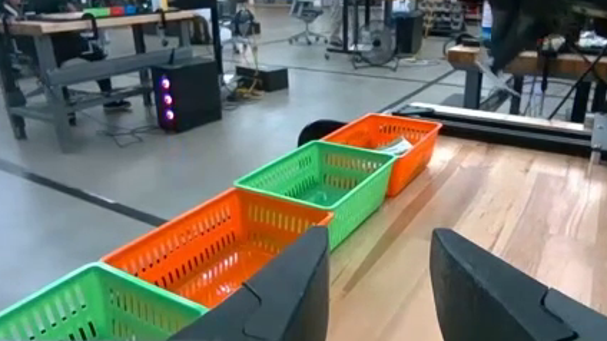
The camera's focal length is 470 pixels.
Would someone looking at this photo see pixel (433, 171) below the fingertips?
no

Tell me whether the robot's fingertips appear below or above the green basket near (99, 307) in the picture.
above

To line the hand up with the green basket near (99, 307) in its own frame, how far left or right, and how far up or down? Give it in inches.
left by 7.2 in, down by 5.6 in

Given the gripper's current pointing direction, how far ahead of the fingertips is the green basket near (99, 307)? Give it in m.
0.174 m

